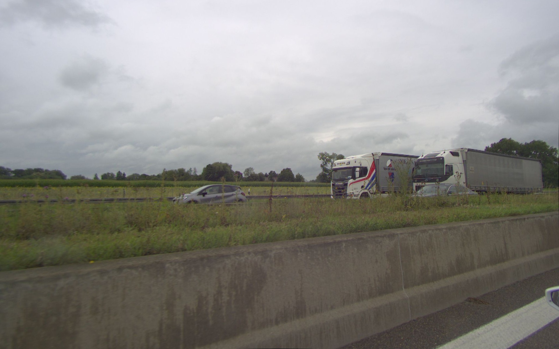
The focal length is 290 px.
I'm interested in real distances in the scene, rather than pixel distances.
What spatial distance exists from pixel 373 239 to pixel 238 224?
1.79 m

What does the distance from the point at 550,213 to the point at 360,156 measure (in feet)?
54.3

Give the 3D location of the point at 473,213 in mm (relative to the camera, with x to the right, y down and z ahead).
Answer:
(3013, 550, 4498)

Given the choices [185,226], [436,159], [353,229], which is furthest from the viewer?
[436,159]

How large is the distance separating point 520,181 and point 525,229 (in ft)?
87.9

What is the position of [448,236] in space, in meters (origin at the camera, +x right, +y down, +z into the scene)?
(2.16, 0.75, 3.71)

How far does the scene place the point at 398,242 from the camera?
3.20m

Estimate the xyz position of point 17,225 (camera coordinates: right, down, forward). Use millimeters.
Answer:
(-2874, 509, 3123)

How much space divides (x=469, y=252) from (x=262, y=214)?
2891 millimetres

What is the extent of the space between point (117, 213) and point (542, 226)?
732 centimetres

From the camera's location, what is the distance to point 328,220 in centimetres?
387

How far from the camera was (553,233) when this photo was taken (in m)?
5.44

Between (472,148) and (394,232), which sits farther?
(472,148)

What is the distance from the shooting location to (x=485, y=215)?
466 cm

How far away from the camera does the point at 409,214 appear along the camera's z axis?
474 cm

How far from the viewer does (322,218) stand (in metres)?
3.99

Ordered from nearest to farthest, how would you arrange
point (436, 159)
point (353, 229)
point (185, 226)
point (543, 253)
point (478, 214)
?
point (353, 229) → point (185, 226) → point (478, 214) → point (543, 253) → point (436, 159)

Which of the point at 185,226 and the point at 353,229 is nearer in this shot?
the point at 353,229

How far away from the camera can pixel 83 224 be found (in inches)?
133

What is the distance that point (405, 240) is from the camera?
3286 mm

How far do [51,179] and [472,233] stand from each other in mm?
94772

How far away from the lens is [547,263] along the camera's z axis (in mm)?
5114

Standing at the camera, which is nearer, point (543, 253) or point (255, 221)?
point (255, 221)
